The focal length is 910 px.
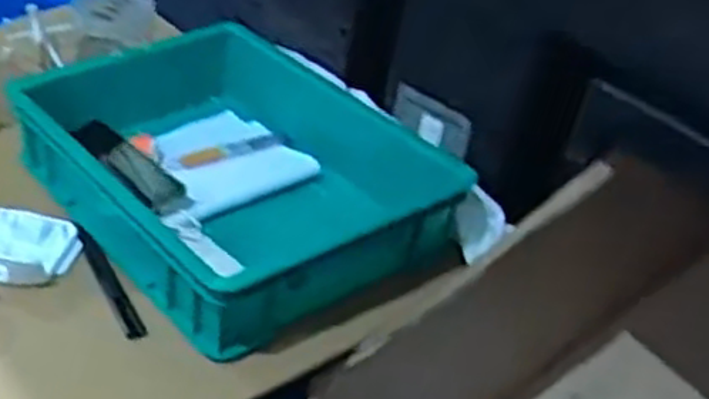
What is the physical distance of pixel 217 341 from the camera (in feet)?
2.15

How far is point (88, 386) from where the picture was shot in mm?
624

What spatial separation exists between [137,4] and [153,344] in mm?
401

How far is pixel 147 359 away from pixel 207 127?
1.015 ft

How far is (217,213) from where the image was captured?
78.1 centimetres

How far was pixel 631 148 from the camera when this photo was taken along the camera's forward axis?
0.73m

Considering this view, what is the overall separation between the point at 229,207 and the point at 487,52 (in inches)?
10.16

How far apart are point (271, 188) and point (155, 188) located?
0.10 metres

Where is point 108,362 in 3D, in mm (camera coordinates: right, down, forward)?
(-180, 120, 644)

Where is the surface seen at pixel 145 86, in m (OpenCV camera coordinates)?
(-0.207, -0.114, 0.892)

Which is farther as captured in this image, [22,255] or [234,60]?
[234,60]

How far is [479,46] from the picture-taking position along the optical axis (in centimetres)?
82.8

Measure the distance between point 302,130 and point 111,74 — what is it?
19.5 centimetres

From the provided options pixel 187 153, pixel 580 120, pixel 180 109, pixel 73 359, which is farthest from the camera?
pixel 180 109

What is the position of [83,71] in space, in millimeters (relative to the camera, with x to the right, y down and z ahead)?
(-247, -118, 810)

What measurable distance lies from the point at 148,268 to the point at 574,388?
17.87 inches

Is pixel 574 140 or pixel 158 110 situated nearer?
pixel 574 140

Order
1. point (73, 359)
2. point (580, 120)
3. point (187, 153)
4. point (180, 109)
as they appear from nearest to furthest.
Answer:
point (73, 359)
point (580, 120)
point (187, 153)
point (180, 109)

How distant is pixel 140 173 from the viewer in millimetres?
797

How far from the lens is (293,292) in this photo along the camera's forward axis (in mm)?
672

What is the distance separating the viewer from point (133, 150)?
814mm

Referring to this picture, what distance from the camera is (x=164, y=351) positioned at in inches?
26.07
